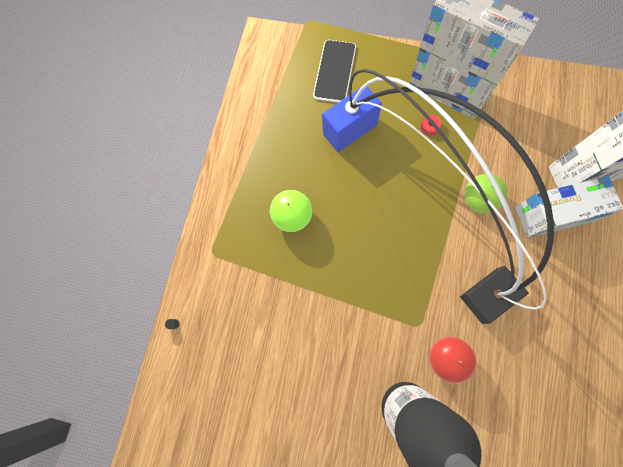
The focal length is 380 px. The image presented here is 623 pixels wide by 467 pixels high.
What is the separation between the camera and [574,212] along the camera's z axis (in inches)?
25.74

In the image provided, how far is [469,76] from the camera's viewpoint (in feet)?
2.290

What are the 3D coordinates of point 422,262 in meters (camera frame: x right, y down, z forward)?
(0.212, 0.056, 0.728)

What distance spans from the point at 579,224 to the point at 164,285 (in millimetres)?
1393

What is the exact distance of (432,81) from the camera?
0.763 m

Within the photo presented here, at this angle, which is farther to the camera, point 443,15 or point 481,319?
point 481,319

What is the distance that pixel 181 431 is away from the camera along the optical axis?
0.684 metres

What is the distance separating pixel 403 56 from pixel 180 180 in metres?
1.131

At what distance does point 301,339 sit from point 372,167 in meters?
0.369

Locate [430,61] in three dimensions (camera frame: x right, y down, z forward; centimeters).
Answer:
(22.4, -32.5, 71.9)

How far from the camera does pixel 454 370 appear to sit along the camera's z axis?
0.618 m

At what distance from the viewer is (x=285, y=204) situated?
0.695 m

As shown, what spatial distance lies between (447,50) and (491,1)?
0.094m

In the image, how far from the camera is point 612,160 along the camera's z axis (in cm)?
60.3

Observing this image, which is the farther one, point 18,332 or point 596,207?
point 18,332

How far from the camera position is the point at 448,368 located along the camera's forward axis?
62.1 cm

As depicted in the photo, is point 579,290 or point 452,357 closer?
point 452,357
